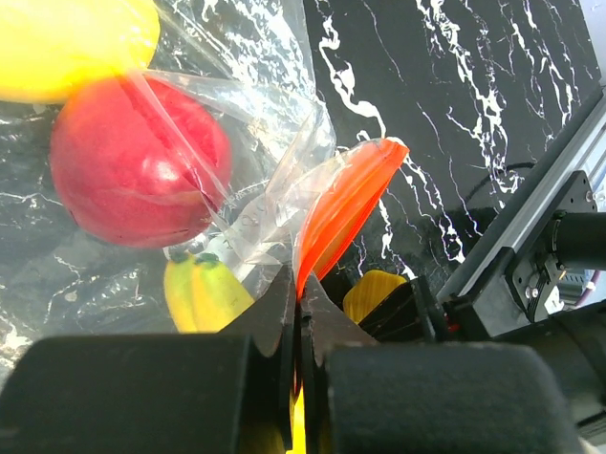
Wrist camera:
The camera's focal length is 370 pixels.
Which one is more distant from the lens: pixel [563, 242] or pixel [175, 211]? Reply in plain English.
Of pixel [563, 242] and pixel [175, 211], the one farther from the camera is pixel [563, 242].
Which one is more distant from the lens: pixel [42, 79] or pixel [377, 249]? Reply in plain English.
Of pixel [42, 79] and pixel [377, 249], the one farther from the camera is pixel [377, 249].
Which one is more distant from the lens: pixel [511, 104] or pixel [256, 119]? Reply in plain English.
Of pixel [511, 104] and pixel [256, 119], the one farther from the camera is pixel [511, 104].
Compute the depth of pixel [124, 35] in camera coordinates. No need to be exact. Reply in plain English.
From the look of it, pixel [124, 35] is 168mm from the camera.
Q: distance between pixel [377, 249] and pixel [175, 211]? No need to be exact. Reply in plain English.
In the real scene, pixel [377, 249] and pixel [175, 211] are separated by 178mm, point to point.
Could you tell me how far apart pixel [563, 242] and pixel [124, 35] really are? No need to be exact. Reply in plain English.
A straight line from pixel [563, 242] to pixel [124, 35] would be 439mm long.
